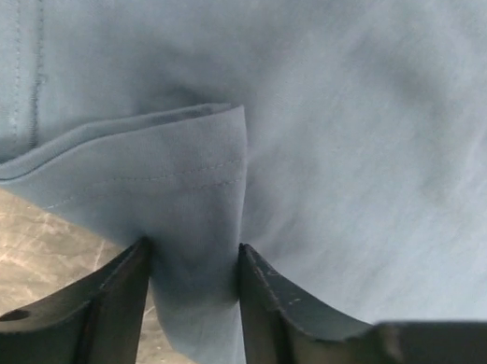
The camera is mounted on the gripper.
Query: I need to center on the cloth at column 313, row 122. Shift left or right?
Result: Right, as far as I can tell.
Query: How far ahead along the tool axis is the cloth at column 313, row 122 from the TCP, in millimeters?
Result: 31 mm or so.
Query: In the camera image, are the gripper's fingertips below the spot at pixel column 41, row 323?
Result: No.
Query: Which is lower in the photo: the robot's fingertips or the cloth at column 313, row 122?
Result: The robot's fingertips are lower in the photo.
